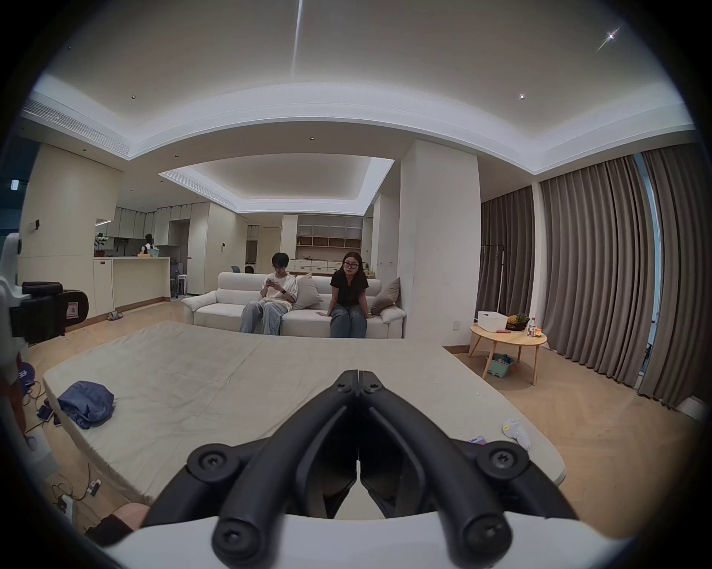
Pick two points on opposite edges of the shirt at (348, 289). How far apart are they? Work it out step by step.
True size ~ 31.6 cm
Opposite edges: (332, 286), (361, 292)
Size in the image = sqrt((361 - 332)**2 + (292 - 286)**2) = 30 px
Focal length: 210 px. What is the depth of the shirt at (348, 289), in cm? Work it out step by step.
Distance from the camera = focal length * true size / size in the image = 210 * 31.6 / 30 = 221.2 cm
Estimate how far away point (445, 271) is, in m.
2.054
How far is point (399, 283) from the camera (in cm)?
244.7
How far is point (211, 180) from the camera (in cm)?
351.4
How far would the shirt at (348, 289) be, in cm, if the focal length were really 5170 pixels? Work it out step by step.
Distance from the camera = focal length * true size / size in the image = 5170 * 31.6 / 30 = 5445.7 cm
